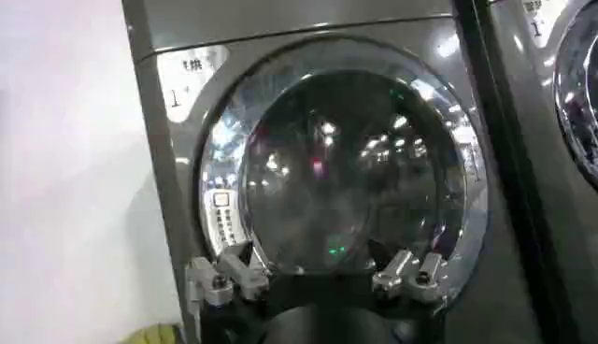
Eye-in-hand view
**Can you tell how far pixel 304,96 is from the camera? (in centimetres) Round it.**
55 centimetres

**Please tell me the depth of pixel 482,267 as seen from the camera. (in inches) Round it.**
24 inches

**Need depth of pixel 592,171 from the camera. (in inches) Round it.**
26 inches

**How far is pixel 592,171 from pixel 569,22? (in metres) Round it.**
0.34 metres

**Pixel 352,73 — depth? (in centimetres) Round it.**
56 centimetres

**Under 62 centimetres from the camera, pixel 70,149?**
no

